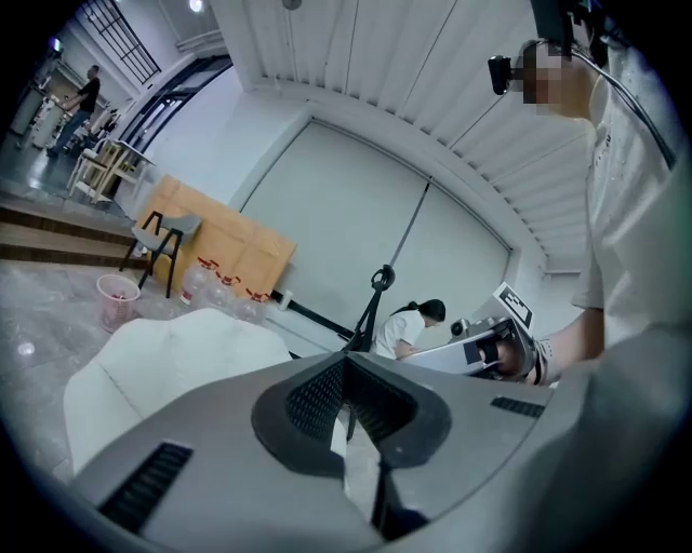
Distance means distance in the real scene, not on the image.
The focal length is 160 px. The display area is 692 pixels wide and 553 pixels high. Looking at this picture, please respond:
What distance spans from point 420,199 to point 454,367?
1.97 m

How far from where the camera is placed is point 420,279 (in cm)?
164.2

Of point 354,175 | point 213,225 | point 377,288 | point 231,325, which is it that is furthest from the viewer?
point 354,175

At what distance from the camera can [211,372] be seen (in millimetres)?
355

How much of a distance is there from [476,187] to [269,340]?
2.41 metres

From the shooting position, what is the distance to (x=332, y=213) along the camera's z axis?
5.113 ft

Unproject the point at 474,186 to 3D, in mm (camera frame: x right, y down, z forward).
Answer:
(1514, -1031, 1480)

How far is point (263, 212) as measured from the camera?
1.49 metres

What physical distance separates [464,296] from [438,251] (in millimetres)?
659

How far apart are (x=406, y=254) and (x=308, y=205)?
43.69 inches

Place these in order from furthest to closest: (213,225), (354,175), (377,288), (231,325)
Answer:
1. (354,175)
2. (213,225)
3. (377,288)
4. (231,325)

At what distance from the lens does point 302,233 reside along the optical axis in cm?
152.6

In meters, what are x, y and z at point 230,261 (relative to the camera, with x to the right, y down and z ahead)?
(-0.956, -0.100, 1.203)

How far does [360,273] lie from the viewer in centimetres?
157.7

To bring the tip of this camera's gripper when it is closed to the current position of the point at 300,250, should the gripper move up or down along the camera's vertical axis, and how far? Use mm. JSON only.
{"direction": "up", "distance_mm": 282}

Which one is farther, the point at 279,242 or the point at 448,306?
the point at 448,306

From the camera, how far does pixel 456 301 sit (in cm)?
168.8

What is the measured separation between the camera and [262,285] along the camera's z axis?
4.040 feet

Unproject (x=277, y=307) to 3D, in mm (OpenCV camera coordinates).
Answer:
(-614, 305, 1400)

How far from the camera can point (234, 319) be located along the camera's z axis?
1.585 feet

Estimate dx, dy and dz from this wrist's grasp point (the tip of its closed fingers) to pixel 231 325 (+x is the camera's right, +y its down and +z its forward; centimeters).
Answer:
(-37.7, 11.6, 34.7)

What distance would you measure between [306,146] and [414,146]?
120.2 centimetres

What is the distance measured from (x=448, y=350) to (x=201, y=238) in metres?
1.77

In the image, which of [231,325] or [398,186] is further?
[398,186]

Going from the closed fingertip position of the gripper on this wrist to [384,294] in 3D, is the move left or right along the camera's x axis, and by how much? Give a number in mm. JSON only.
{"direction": "right", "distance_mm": 386}

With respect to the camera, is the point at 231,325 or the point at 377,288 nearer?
the point at 231,325

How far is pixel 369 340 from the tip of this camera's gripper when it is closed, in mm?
872
